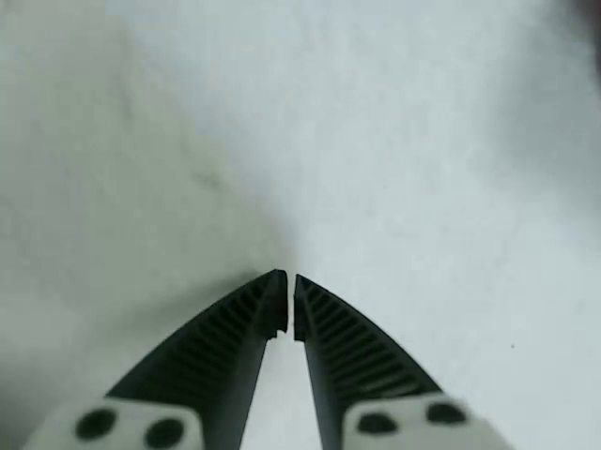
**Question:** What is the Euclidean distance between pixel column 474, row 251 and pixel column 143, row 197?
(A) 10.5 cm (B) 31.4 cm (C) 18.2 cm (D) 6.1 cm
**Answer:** (A)

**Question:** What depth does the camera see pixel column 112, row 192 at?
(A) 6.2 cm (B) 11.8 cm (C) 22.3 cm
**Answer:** (B)

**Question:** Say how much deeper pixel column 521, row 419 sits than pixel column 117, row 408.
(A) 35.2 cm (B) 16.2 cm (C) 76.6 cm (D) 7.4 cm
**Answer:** (D)

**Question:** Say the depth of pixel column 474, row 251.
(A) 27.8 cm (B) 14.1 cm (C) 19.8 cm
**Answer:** (B)

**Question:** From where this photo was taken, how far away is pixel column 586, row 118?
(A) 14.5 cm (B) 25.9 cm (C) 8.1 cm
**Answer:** (A)

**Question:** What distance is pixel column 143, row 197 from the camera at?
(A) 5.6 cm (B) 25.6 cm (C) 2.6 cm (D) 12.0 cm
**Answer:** (D)

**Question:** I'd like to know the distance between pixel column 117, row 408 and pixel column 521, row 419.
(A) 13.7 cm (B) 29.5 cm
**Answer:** (A)

